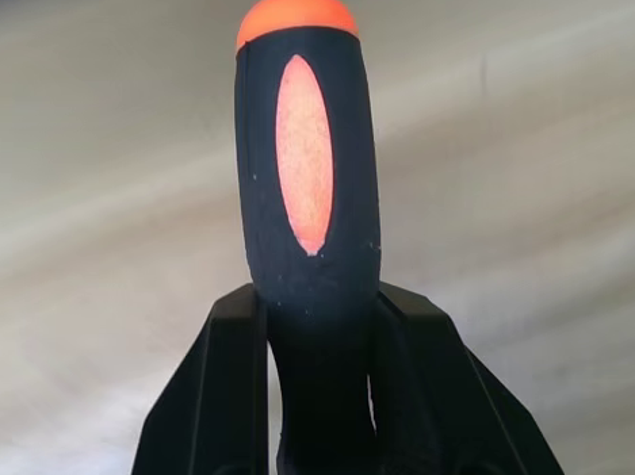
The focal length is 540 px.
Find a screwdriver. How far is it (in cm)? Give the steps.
Position in the image: (303, 111)
Edge pixels: (255, 285), (378, 275)
Apparent size = sqrt((378 - 255)^2 + (285 - 275)^2) = 123 px
Real size ≈ 1.9 cm
Depth = focal length * real size / apparent size = 540 * 1.9 / 123 = 8.3 cm
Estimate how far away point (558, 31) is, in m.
0.162
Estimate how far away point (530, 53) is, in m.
0.162
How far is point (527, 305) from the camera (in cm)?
14.4
